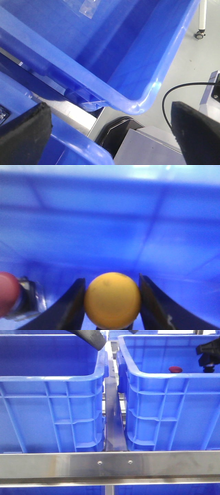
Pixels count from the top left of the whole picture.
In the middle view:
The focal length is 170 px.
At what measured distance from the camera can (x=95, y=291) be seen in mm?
99

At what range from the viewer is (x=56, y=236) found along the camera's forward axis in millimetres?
123

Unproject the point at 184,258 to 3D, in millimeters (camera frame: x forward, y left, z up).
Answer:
(135, -58, -12)

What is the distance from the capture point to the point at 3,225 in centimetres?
11.9

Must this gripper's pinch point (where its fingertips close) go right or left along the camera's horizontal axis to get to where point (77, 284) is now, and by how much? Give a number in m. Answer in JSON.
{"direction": "left", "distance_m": 0.021}

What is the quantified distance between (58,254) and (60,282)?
0.052m

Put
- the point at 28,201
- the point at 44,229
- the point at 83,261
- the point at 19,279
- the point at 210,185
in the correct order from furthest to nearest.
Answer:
the point at 19,279 > the point at 83,261 > the point at 44,229 > the point at 28,201 > the point at 210,185

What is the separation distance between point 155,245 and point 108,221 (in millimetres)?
42

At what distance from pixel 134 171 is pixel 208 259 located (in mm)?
99

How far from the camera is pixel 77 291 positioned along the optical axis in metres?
0.094

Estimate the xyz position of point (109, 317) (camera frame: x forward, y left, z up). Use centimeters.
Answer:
(9.3, 0.1, -4.1)

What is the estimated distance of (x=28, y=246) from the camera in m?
0.148

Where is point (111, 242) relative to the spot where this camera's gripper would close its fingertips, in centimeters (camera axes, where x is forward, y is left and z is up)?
(0.3, 0.1, 3.3)

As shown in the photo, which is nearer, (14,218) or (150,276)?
(14,218)

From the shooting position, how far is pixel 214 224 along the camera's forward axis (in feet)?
0.301

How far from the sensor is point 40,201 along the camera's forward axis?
90 millimetres

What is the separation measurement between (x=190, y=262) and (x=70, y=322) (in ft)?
0.356

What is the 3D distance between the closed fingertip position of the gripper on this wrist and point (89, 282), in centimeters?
8.0

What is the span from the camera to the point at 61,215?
99mm

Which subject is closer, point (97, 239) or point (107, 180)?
point (107, 180)

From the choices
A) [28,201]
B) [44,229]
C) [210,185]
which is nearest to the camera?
[210,185]

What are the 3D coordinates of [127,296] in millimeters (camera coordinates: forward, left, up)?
(97, -9, -30)

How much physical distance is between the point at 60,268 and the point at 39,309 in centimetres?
4.8

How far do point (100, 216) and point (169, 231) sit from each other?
1.68 inches

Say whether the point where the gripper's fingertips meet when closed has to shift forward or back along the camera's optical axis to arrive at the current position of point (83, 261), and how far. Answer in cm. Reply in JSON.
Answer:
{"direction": "forward", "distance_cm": 5.2}

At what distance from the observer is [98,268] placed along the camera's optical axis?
0.599ft

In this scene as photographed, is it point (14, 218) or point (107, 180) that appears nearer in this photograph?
point (107, 180)
